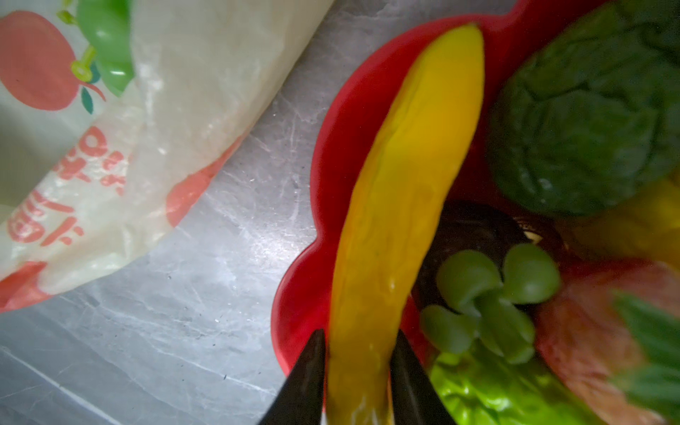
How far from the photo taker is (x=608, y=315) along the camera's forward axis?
2.53 inches

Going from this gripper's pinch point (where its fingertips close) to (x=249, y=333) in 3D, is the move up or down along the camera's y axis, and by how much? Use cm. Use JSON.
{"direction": "down", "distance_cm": 3.2}

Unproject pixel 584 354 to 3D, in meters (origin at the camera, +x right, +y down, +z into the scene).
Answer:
(0.065, 0.040, 0.067)

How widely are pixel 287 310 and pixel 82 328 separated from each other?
0.183 metres

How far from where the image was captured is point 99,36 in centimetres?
7.8

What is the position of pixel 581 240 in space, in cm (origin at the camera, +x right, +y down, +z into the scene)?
(9.4, 1.4, 10.0)

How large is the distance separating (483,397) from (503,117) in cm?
10.1

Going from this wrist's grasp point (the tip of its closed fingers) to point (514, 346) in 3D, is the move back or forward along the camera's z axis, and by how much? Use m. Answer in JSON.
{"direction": "back", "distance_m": 0.018}

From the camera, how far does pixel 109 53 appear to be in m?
0.082

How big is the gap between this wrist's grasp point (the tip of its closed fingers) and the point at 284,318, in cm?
2.9

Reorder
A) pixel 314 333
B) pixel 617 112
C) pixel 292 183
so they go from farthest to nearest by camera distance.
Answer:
1. pixel 292 183
2. pixel 314 333
3. pixel 617 112

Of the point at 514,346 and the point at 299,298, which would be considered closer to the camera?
the point at 514,346

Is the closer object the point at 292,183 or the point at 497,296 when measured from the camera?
the point at 497,296

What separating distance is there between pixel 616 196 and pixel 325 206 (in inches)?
3.59

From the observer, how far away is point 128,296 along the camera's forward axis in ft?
0.527

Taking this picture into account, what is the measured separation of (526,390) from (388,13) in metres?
0.160

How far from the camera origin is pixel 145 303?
161 mm

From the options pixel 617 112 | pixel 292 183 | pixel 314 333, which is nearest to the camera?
pixel 617 112

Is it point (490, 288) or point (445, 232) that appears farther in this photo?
point (445, 232)

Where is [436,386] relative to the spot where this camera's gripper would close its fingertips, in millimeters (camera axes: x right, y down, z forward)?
(38, 28, 16)

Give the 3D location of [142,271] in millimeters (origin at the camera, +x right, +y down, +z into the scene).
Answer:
(-138, 40, 155)

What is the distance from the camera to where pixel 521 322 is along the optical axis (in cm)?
7.9

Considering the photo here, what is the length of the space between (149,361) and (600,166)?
270 millimetres

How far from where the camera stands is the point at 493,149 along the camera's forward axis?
0.088 meters

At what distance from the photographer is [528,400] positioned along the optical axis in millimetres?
88

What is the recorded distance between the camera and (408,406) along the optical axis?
6.2 cm
